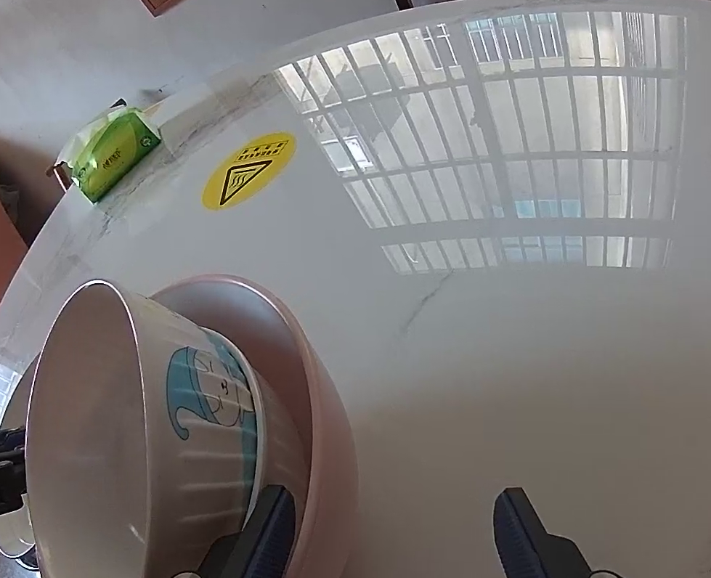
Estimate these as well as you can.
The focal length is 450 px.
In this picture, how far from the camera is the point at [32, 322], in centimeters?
47.6

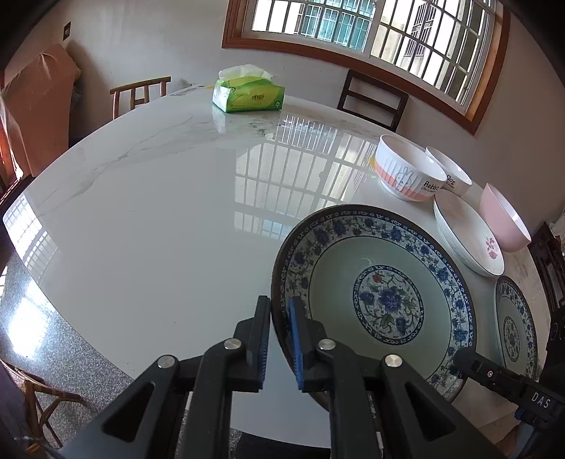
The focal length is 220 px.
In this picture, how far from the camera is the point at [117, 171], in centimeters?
21.7

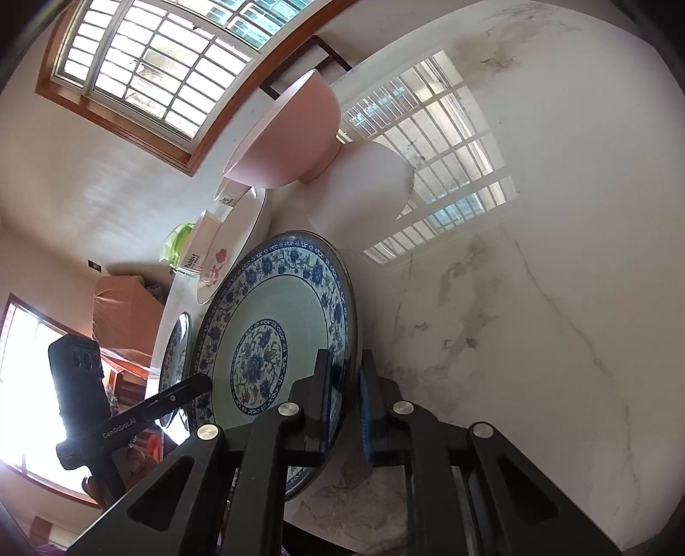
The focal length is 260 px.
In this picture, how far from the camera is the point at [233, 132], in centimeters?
107.2

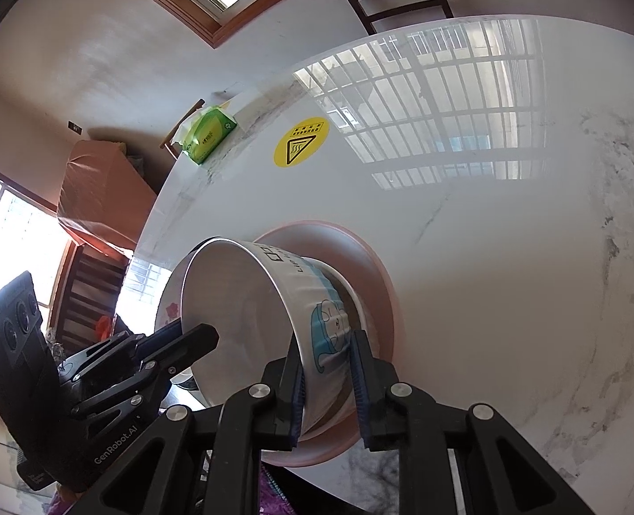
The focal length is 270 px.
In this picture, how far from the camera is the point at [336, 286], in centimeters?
13.3

